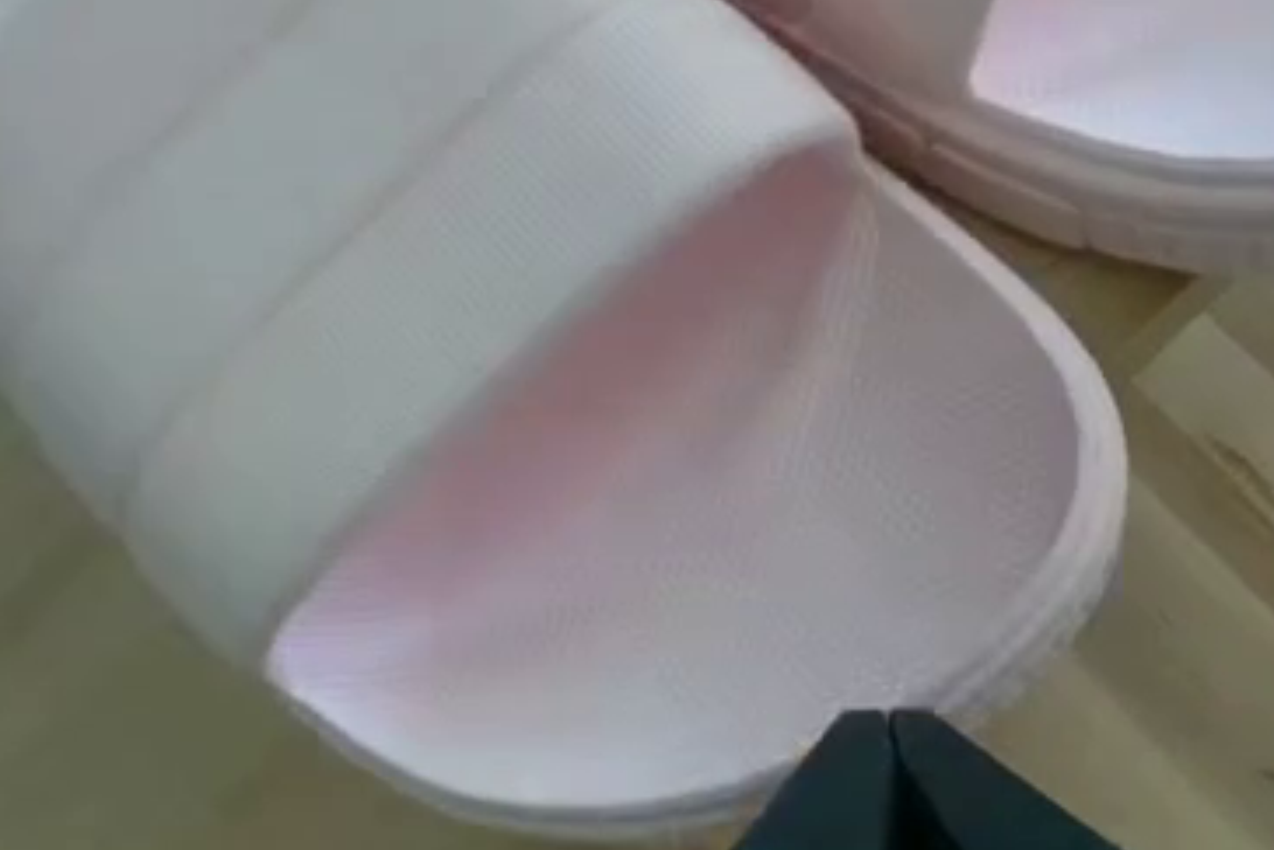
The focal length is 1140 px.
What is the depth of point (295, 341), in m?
0.117
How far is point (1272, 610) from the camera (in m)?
0.277
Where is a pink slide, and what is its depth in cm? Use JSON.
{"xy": [358, 173], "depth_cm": 11.7}
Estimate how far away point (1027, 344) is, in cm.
12.3
